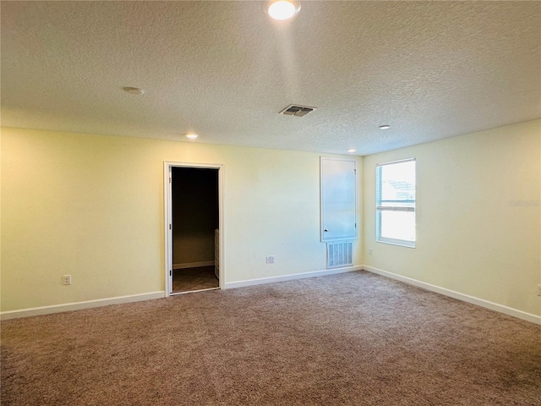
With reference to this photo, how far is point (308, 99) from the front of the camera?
251 cm

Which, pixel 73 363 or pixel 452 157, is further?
pixel 452 157

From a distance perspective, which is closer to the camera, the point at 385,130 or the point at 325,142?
the point at 385,130

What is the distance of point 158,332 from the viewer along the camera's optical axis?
3.00 metres

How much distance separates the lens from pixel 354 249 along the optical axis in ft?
18.6

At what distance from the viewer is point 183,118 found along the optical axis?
3094 mm

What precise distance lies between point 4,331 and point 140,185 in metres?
2.20

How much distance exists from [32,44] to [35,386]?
242cm

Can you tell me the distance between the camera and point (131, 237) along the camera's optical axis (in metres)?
3.98

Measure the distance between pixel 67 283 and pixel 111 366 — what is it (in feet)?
6.13

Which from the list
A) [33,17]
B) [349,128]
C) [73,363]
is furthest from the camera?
[349,128]

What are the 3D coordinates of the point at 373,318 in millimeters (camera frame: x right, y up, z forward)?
(1241, -1394, 3336)

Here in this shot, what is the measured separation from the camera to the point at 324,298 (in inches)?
159

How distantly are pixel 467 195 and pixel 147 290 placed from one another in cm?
477

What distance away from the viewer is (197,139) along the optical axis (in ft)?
13.4

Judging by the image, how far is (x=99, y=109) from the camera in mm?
2754

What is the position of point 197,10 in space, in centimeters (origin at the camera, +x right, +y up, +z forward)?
(-36, 95, 136)

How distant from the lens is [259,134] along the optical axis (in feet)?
12.6

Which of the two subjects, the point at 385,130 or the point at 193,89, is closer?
the point at 193,89

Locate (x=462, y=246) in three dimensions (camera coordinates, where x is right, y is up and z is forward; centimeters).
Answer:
(274, -62, 393)

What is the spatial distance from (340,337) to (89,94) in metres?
3.29

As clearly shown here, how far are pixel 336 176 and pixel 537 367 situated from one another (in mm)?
3766

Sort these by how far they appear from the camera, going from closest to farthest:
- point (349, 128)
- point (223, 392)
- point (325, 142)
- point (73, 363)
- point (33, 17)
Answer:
point (33, 17), point (223, 392), point (73, 363), point (349, 128), point (325, 142)
